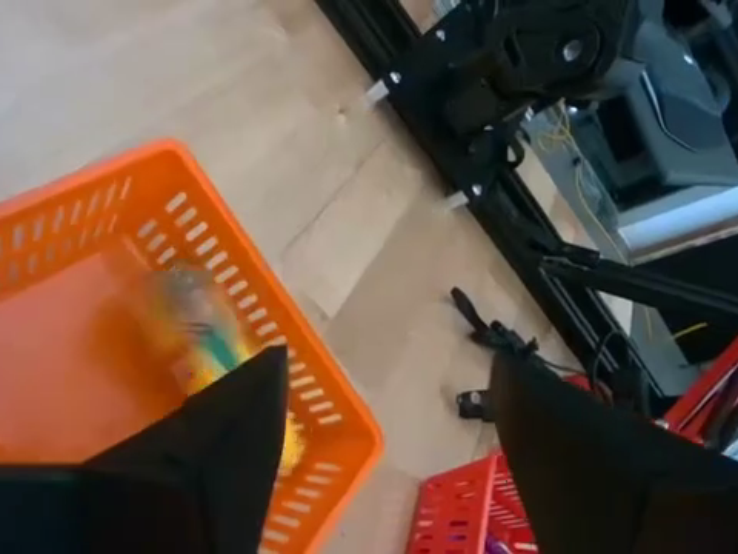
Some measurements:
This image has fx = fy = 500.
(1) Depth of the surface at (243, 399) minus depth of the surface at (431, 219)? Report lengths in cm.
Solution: -40.4
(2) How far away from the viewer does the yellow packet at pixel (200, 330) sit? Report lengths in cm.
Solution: 22.1
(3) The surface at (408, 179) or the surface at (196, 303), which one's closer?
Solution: surface at (196, 303)
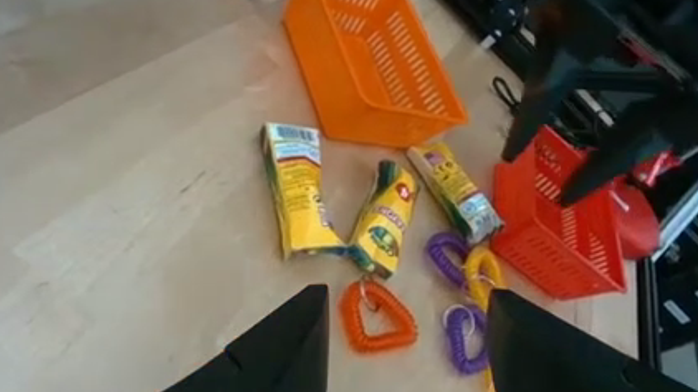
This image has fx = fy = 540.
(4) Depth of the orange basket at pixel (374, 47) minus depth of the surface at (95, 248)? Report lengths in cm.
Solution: 29.3
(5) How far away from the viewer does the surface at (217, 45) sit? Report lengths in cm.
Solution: 38.1
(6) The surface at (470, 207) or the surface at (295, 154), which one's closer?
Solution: surface at (295, 154)
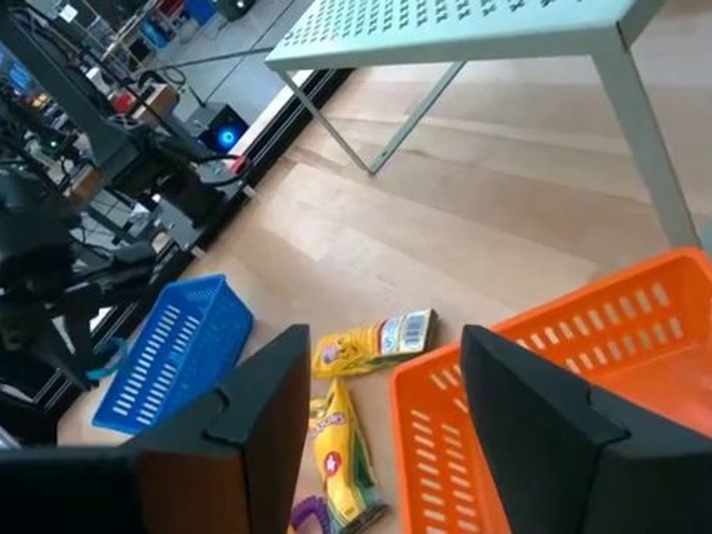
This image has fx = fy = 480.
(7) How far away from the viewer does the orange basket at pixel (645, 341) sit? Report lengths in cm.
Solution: 23.1
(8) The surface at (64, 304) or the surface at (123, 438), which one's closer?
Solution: surface at (64, 304)
